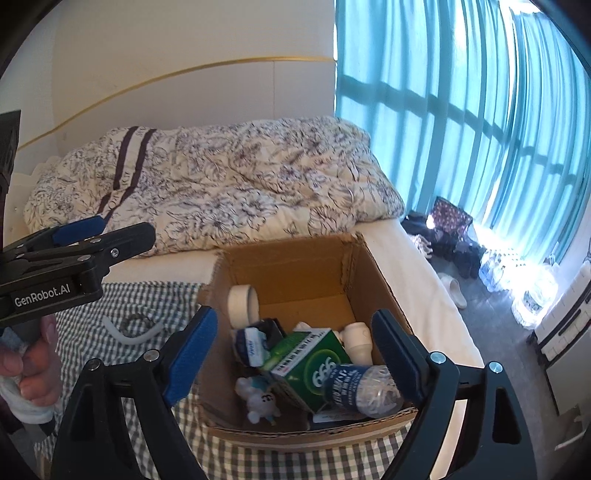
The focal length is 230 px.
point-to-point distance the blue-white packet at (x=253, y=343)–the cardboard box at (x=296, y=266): 14.8 centimeters.
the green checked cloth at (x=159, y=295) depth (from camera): 43.9 centimeters.
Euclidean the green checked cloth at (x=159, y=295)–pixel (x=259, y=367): 32.0 centimeters.
